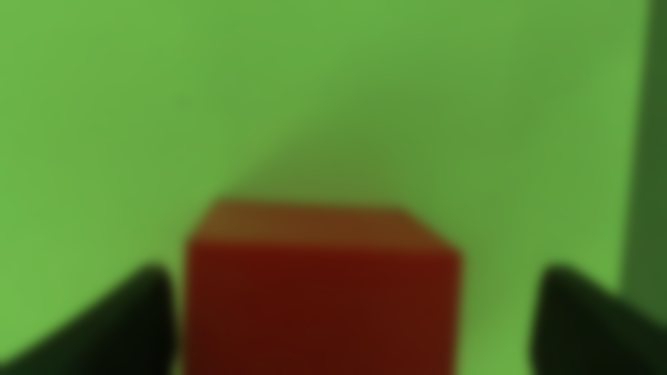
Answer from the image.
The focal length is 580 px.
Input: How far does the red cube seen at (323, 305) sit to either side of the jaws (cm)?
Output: 0.5 cm left
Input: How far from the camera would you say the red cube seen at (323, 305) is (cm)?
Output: 11.1 cm
